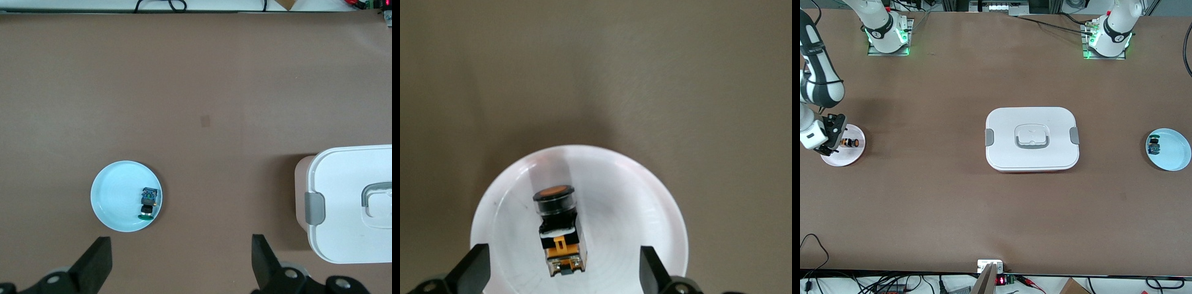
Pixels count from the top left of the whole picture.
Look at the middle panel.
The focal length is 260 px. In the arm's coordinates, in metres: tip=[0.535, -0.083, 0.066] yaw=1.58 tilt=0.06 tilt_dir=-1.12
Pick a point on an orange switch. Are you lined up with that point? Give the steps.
Orange switch: pixel (557, 227)
Going straight down, the gripper lands at: (570, 237)
Error right in the image ≈ -0.010 m
Error up in the image ≈ 0.007 m
Image right, in the arm's axes = (cos(yaw), sin(yaw)) = (cos(1.58), sin(1.58)) = (-0.009, 1.000)
Image up, in the arm's axes = (-sin(yaw), cos(yaw)) = (-1.000, -0.009)
Move = error right * image right + error up * image up = -0.010 * (-0.009, 1.000) + 0.007 * (-1.000, -0.009) = (-0.007, -0.010) m
Target = tip + move = (0.535, -0.083) + (-0.007, -0.010) = (0.528, -0.093) m
Length of the move = sqrt((-0.007)^2 + (-0.010)^2) = 0.012 m
Lined up (within 0.02 m)? 0.012 < 0.02, so yes
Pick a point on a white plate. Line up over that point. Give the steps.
White plate: pixel (635, 211)
Going straight down, the gripper lands at: (570, 237)
Error right in the image ≈ 0.052 m
Error up in the image ≈ 0.007 m
Image right, in the arm's axes = (cos(yaw), sin(yaw)) = (cos(1.58), sin(1.58)) = (-0.009, 1.000)
Image up, in the arm's axes = (-sin(yaw), cos(yaw)) = (-1.000, -0.009)
Move = error right * image right + error up * image up = 0.052 * (-0.009, 1.000) + 0.007 * (-1.000, -0.009) = (-0.007, 0.052) m
Target = tip + move = (0.535, -0.083) + (-0.007, 0.052) = (0.528, -0.031) m
Length of the move = sqrt((-0.007)^2 + 0.052^2) = 0.052 m
Lined up before the move (within 0.02 m)? 0.052 >= 0.02, so no
